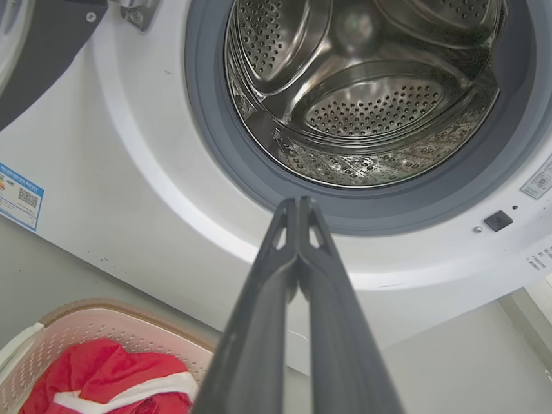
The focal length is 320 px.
nearer to lens (the spot at pixel (114, 310) / the spot at pixel (356, 120)): The spot at pixel (114, 310).
depth of the spot at pixel (351, 64): 62.4 centimeters.
greater camera distance (the spot at pixel (151, 389), the spot at pixel (300, 340)): The spot at pixel (300, 340).
spatial distance the spot at pixel (114, 310) to the spot at pixel (264, 100): 51.7 centimeters.
the spot at pixel (422, 182) z-depth: 37.8 centimeters.
the spot at pixel (264, 100) observed depth: 72.3 centimeters.
